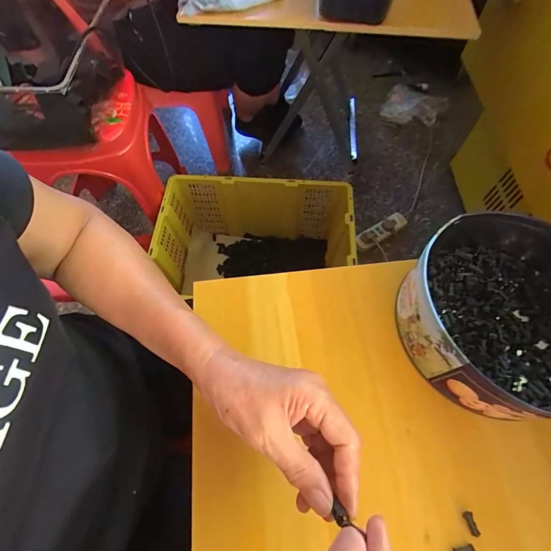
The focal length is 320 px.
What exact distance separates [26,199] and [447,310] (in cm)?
40.8

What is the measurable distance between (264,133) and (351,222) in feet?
2.51

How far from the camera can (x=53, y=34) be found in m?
1.27

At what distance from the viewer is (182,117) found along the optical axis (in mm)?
1200

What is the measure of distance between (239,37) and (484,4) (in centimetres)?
73.3

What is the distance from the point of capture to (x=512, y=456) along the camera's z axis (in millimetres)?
291

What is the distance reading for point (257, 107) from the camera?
0.98m

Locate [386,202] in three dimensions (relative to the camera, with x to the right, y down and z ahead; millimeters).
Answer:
(373, -245, 1064)

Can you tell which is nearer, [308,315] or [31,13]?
[308,315]

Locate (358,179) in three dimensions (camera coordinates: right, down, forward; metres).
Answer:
(0.295, -0.340, 1.120)

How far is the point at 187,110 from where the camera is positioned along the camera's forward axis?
1181 millimetres

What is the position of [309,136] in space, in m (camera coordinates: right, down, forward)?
(0.129, -0.529, 1.203)

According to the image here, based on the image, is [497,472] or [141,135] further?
[141,135]

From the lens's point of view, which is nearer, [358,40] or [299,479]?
[299,479]

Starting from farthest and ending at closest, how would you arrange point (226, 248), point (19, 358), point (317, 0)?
point (226, 248) → point (317, 0) → point (19, 358)

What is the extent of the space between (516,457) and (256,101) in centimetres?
98.9

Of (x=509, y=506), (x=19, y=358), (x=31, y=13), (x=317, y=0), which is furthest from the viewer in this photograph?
(x=31, y=13)

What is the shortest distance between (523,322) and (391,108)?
3.540ft

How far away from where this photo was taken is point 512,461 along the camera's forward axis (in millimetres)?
289

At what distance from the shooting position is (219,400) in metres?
0.23

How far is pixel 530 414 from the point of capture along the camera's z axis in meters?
0.26

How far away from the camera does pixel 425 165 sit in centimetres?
110.4

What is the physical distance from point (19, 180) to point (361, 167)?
1.03 meters
